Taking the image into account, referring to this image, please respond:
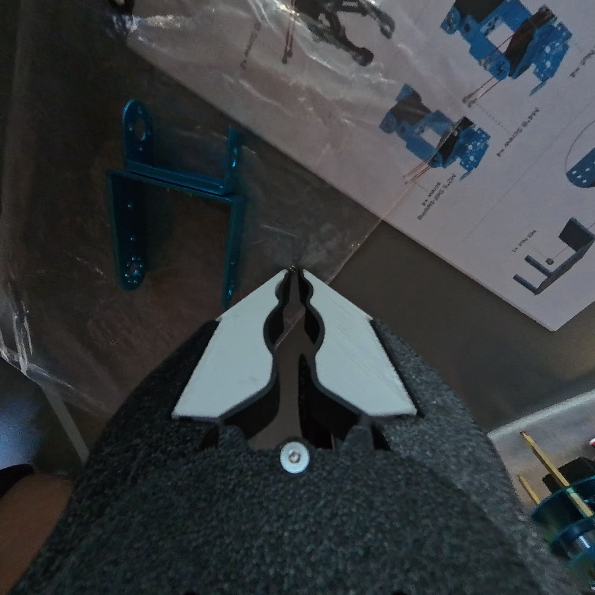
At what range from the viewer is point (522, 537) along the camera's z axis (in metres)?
0.044

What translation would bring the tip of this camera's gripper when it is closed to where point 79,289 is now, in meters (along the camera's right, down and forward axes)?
(-0.141, 0.010, 0.010)

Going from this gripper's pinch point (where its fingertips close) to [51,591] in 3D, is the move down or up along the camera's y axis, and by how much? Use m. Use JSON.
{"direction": "down", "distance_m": 0.058}

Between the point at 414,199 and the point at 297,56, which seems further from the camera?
the point at 414,199

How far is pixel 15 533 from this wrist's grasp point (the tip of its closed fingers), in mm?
397

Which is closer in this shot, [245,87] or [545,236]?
[245,87]

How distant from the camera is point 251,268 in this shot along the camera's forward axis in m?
0.154

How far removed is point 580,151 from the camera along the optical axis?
4.76 inches

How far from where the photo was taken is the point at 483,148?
12.2 centimetres

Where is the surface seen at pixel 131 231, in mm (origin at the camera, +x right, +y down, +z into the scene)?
(-87, -35, 131)

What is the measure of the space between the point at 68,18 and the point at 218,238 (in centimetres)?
10.3

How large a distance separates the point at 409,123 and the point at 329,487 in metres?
0.145

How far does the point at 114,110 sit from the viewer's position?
117 millimetres

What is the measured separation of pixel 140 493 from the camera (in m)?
0.046

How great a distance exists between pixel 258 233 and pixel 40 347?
189 millimetres

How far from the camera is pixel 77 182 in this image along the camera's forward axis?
0.132 m

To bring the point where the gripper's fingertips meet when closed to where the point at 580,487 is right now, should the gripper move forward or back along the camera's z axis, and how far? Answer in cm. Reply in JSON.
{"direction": "forward", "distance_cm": 2.0}

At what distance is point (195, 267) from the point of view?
6.05 inches

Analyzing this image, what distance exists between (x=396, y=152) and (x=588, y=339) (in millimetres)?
191

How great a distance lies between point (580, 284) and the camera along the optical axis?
0.506ft

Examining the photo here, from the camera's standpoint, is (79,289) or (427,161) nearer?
(427,161)

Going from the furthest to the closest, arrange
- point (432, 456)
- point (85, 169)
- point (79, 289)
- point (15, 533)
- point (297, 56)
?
1. point (15, 533)
2. point (79, 289)
3. point (85, 169)
4. point (297, 56)
5. point (432, 456)

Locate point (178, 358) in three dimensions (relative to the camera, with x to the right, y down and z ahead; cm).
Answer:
(-3.8, 1.9, 7.9)

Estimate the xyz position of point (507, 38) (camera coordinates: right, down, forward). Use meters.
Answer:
(0.086, -0.107, 0.103)

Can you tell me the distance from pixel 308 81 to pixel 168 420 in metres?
0.141

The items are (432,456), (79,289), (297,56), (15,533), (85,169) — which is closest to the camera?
(432,456)

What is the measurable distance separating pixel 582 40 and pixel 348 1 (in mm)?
97
